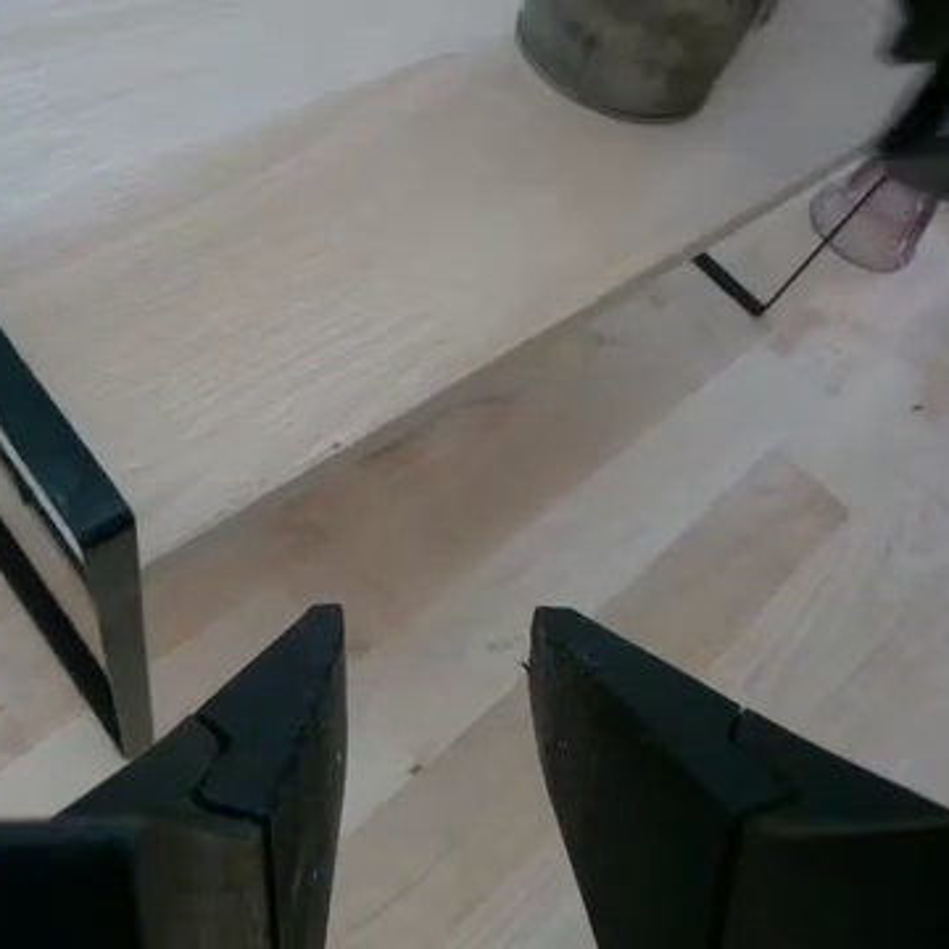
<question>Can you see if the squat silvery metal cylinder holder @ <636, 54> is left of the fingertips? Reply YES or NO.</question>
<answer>NO</answer>
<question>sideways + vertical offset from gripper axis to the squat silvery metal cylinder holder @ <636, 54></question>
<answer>Right by 0.088 metres / up by 0.096 metres</answer>
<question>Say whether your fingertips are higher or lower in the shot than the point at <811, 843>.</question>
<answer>Higher</answer>
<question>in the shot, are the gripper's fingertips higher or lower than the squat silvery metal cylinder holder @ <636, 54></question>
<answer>Lower</answer>
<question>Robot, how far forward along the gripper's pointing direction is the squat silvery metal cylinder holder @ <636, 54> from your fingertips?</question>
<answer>About 0.232 metres</answer>
